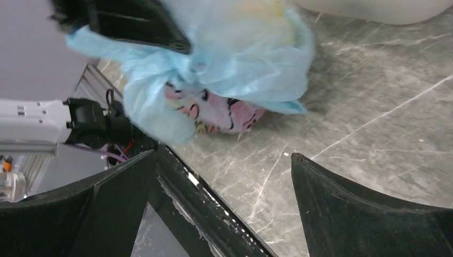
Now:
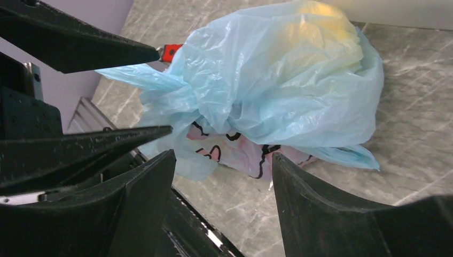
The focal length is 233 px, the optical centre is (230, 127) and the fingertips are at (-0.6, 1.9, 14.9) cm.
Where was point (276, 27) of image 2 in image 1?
[230, 2]
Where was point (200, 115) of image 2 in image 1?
[170, 75]
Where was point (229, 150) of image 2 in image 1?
[204, 107]
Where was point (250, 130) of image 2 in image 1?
[213, 84]
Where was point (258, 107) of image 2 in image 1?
[218, 66]
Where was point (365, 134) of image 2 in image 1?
[298, 91]
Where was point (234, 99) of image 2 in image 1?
[195, 57]
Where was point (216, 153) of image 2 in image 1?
[194, 110]
